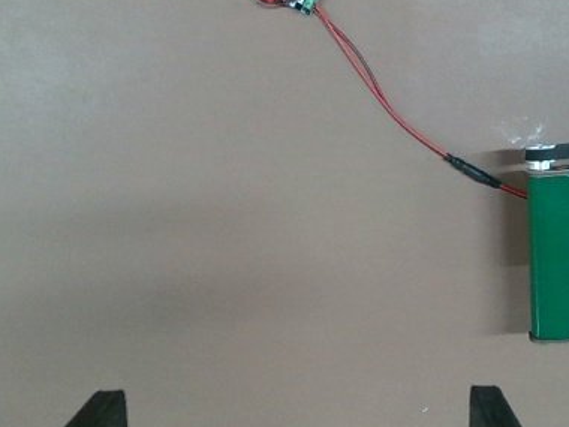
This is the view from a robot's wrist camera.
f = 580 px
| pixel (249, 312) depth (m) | 0.611 |
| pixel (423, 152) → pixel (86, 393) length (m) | 0.437 |
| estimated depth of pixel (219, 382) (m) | 0.630 |
